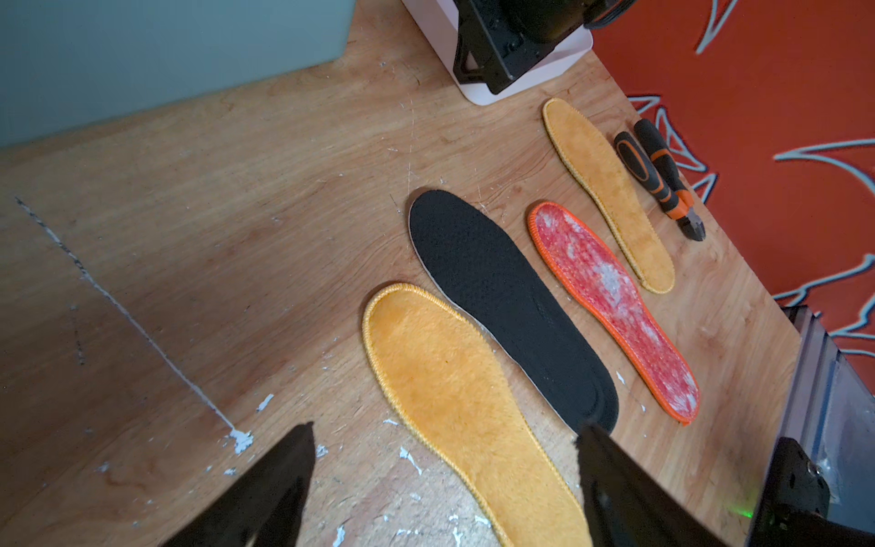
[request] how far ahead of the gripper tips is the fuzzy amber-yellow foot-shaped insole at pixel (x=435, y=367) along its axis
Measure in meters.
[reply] ~0.101 m
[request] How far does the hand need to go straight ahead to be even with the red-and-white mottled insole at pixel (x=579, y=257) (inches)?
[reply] ~8.0 in
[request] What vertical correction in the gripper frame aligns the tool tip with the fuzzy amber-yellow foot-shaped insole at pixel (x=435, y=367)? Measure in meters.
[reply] 0.071 m down
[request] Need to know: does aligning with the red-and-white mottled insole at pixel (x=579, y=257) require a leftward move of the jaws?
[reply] nope
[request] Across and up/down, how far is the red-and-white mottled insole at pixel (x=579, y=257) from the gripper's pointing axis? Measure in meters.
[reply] 0.132 m right and 0.039 m down
